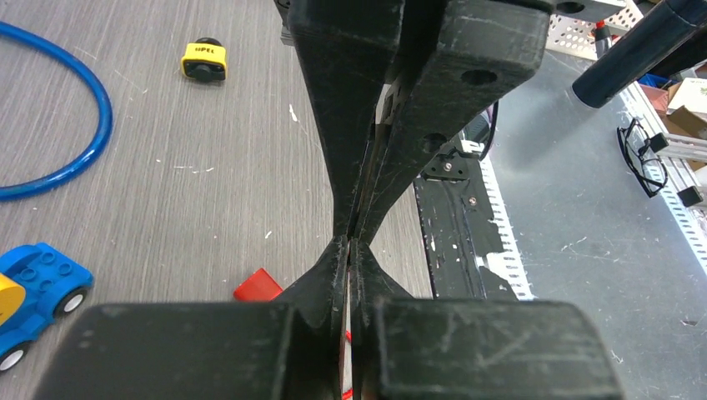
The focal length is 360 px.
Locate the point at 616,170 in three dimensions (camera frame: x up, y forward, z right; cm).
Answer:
(5.1, 59.5, 43.9)

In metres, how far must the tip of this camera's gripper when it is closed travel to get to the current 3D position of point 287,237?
0.234

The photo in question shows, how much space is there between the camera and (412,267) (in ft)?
1.309

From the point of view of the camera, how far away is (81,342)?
3.2 cm

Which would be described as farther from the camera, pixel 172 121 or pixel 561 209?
pixel 561 209

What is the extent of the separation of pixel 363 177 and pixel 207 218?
27.4cm

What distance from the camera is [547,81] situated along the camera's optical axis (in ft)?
2.181

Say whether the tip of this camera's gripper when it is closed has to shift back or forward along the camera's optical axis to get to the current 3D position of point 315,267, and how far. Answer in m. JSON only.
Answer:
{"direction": "back", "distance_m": 0.042}

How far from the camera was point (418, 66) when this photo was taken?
0.269 feet

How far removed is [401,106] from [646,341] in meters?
0.529

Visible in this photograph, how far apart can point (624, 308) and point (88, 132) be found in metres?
0.655

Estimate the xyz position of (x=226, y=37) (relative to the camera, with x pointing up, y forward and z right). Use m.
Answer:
(0.221, 0.483, -0.171)

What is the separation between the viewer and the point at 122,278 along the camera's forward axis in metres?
0.310

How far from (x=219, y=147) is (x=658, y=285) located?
605 millimetres

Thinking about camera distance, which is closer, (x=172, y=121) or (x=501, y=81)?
(x=501, y=81)

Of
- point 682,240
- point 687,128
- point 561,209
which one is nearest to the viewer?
point 561,209

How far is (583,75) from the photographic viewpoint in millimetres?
661

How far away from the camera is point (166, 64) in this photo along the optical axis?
432 millimetres

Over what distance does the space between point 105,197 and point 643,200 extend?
2.434 feet

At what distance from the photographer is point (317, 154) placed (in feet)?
1.425

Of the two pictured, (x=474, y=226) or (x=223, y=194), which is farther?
(x=474, y=226)

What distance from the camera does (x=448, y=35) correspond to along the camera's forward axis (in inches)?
2.74

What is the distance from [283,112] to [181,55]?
145 mm

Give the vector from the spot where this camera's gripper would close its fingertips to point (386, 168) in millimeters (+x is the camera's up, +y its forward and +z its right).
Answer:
(29, -29, 14)

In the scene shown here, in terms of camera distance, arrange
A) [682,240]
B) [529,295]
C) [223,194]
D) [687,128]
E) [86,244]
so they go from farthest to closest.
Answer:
[687,128] > [682,240] > [529,295] > [223,194] > [86,244]

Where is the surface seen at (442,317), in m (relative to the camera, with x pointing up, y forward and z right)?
(-0.011, 0.034, 0.008)

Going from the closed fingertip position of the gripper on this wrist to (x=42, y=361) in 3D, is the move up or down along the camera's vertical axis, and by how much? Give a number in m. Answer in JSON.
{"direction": "down", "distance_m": 0.102}
